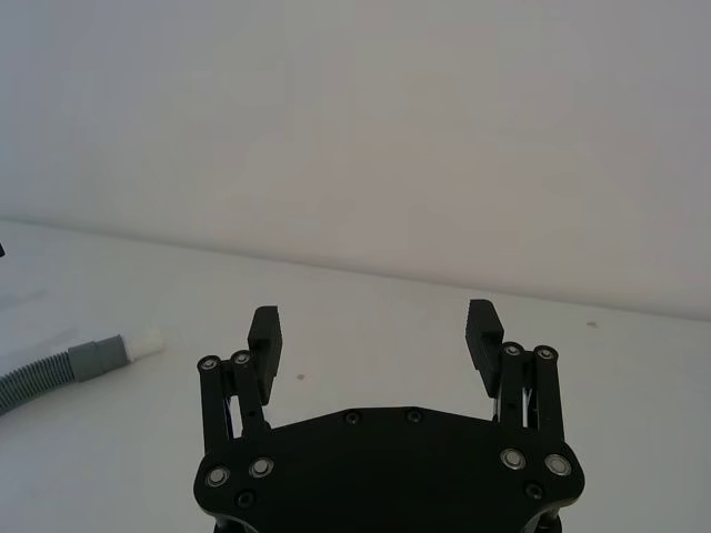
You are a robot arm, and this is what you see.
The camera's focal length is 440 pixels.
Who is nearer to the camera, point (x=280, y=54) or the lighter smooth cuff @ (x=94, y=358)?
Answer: The lighter smooth cuff @ (x=94, y=358).
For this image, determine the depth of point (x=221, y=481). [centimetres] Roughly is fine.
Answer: 10 cm.
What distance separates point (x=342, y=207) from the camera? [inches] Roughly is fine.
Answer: 18 in.
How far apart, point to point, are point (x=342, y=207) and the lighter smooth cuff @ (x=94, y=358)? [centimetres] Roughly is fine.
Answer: 25 cm.
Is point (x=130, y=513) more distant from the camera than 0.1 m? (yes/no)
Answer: Yes.
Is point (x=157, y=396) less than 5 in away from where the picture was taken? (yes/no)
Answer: No.
